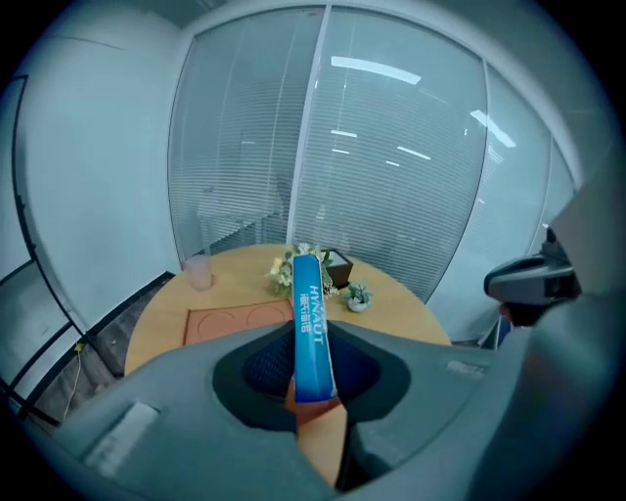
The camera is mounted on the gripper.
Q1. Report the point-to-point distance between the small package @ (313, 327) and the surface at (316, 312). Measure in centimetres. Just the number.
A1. 1.0

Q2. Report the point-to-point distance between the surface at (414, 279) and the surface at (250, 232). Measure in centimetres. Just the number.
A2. 117.5

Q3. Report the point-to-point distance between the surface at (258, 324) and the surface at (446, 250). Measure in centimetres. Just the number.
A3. 114.1

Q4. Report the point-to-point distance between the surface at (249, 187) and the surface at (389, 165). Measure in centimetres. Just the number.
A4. 80.5

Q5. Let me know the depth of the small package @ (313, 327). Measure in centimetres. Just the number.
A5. 8.8

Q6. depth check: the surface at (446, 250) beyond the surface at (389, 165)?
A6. yes

